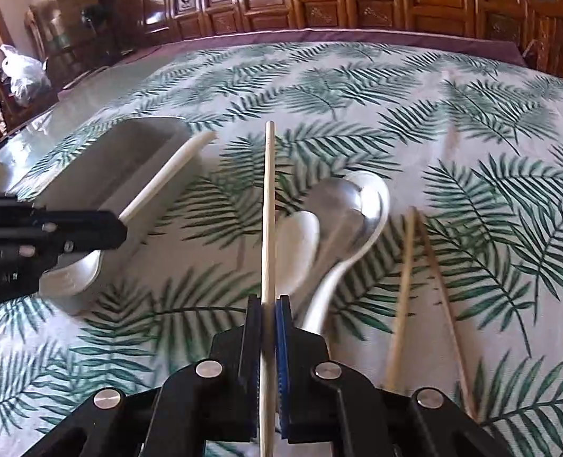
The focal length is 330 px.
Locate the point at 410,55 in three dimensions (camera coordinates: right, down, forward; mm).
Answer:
(223, -294, 468)

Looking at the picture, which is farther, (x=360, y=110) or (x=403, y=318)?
(x=360, y=110)

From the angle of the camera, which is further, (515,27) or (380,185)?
(515,27)

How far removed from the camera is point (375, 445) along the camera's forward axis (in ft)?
0.165

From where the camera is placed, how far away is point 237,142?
1.138 feet

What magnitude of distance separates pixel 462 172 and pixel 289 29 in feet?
3.705

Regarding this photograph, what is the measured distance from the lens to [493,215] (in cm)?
21.9

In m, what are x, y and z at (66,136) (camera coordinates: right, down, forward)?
(-0.414, -0.179, 0.513)

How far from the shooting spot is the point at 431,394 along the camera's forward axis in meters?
0.063

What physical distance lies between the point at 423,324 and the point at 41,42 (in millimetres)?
2218

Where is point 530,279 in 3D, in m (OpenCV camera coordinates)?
(0.172, 0.035, 0.175)

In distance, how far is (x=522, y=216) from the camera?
8.30 inches

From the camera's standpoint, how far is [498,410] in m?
0.128

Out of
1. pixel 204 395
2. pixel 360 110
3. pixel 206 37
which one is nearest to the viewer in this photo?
pixel 204 395

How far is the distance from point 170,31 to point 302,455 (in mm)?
1849

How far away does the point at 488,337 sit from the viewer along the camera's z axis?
0.159m

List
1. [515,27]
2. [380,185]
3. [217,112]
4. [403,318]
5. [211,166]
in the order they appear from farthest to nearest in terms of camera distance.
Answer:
[515,27]
[217,112]
[211,166]
[380,185]
[403,318]

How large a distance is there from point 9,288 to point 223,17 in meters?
1.563

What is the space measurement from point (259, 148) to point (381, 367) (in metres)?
0.242

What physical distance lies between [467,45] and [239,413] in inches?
43.95

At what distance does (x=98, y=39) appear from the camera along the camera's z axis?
1424 mm

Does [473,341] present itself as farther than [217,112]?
No

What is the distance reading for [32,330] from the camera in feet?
0.698
